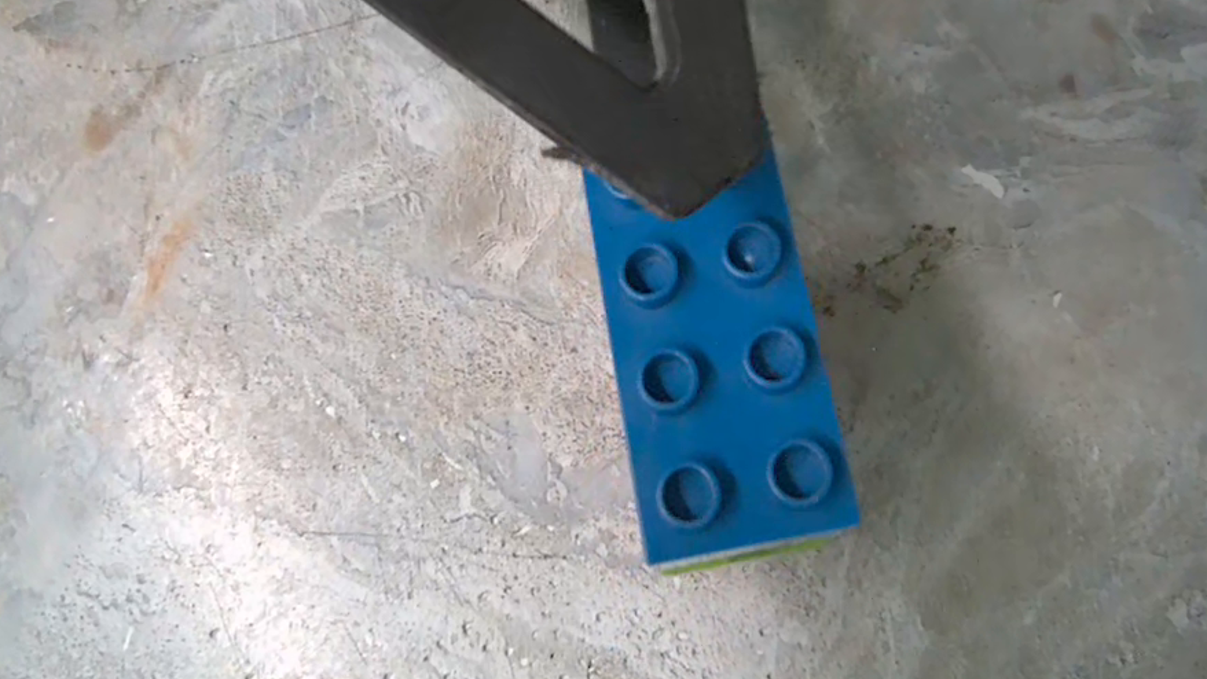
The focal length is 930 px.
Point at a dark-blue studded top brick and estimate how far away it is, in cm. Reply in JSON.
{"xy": [723, 364], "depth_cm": 15.4}
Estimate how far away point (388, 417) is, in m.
0.23
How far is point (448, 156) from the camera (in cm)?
24.0
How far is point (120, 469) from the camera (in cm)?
22.9
